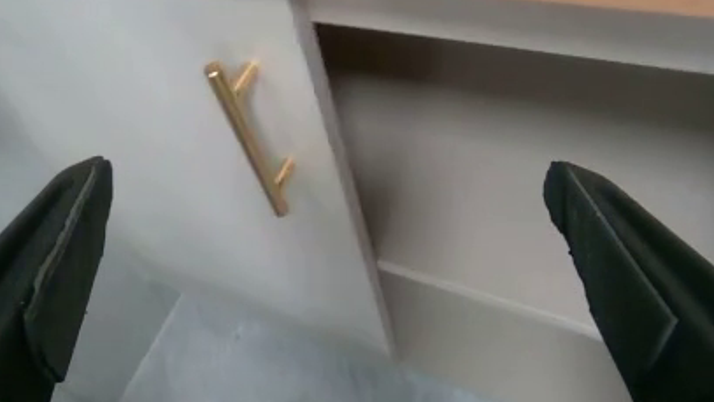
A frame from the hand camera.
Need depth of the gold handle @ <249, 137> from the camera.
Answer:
~0.341 m
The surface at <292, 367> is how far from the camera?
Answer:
~0.923 m
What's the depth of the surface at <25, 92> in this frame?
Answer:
~0.472 m
